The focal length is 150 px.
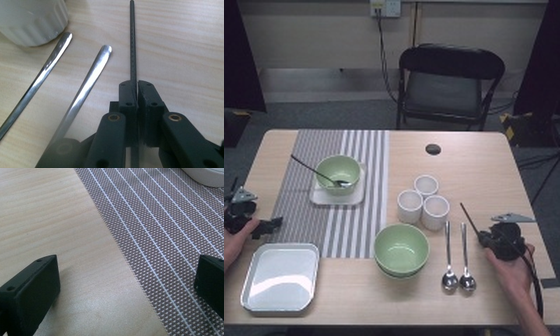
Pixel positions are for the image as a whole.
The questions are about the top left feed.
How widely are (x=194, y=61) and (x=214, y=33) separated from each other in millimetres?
38

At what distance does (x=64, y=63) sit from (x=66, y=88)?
0.025m

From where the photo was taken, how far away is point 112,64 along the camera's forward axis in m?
0.131

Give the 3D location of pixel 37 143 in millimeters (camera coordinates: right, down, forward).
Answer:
(-52, 42, 110)

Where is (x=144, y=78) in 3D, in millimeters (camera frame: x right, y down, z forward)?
(26, -4, 120)

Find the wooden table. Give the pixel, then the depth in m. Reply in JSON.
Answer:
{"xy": [190, 38], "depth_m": 0.132}

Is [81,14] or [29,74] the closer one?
[29,74]

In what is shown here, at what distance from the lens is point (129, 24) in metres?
0.148

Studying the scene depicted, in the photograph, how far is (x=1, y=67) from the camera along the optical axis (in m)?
0.144

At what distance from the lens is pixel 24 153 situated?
10.9cm

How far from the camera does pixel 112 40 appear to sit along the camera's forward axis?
142 millimetres

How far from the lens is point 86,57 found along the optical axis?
0.137 m

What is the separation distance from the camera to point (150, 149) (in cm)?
8.1

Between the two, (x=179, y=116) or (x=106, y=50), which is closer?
(x=179, y=116)

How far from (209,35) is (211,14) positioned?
0.029 meters

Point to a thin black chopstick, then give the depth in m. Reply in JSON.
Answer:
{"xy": [133, 42], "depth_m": 0.137}

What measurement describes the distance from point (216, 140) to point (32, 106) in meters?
0.136

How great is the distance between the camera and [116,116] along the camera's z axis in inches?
2.79

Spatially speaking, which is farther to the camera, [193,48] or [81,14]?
[81,14]
